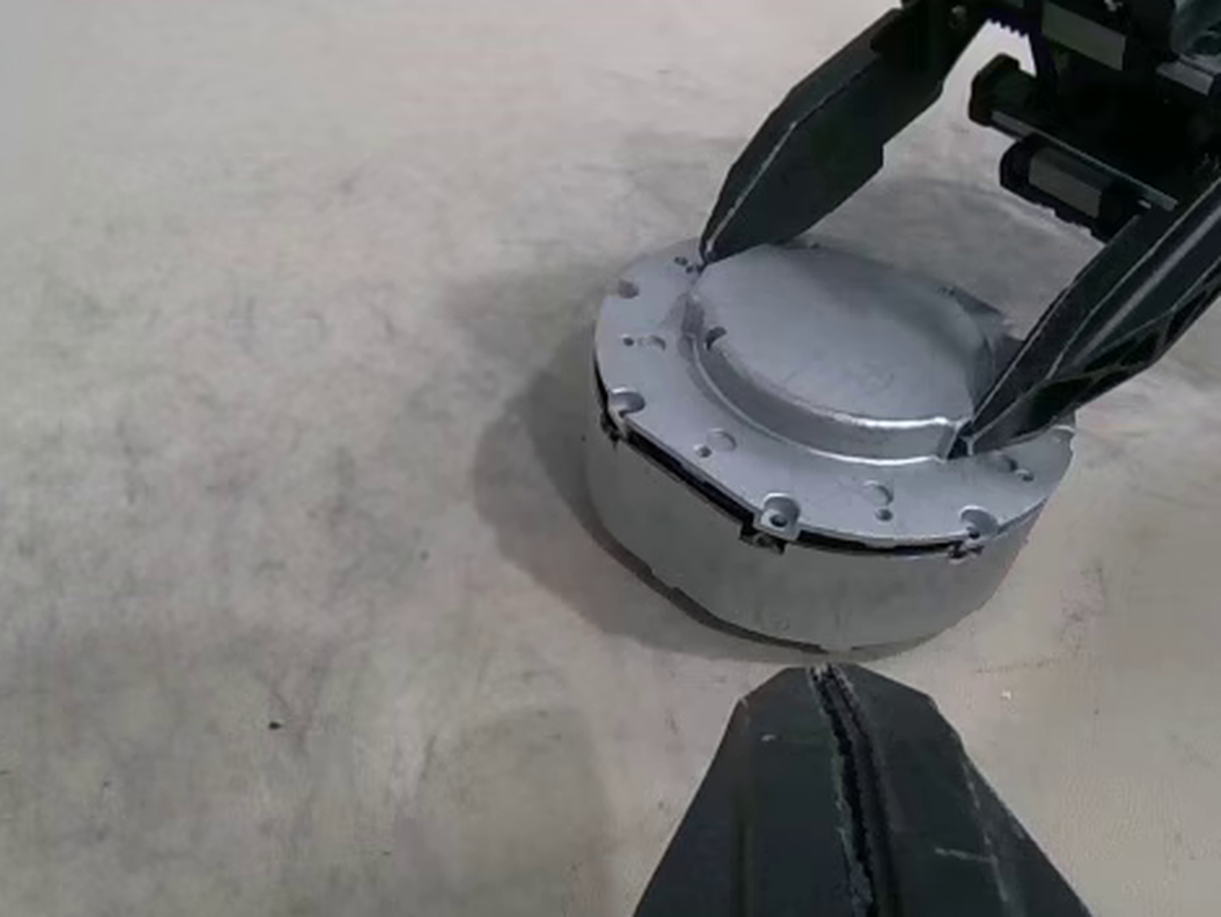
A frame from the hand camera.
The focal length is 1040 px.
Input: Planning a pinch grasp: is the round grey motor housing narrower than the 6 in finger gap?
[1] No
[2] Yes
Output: 2
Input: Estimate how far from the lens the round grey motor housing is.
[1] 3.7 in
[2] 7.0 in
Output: 2
